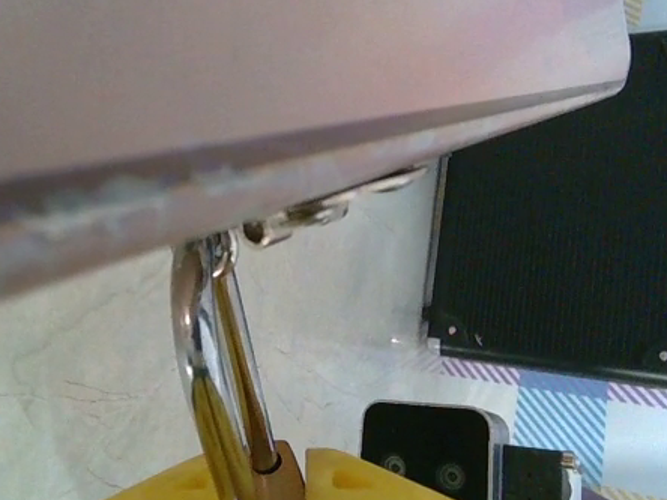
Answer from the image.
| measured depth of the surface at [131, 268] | 19.3 cm |
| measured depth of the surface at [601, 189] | 51.4 cm |
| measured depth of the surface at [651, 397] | 63.8 cm |
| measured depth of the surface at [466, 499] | 17.9 cm |
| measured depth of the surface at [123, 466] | 19.5 cm |
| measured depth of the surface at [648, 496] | 60.7 cm |
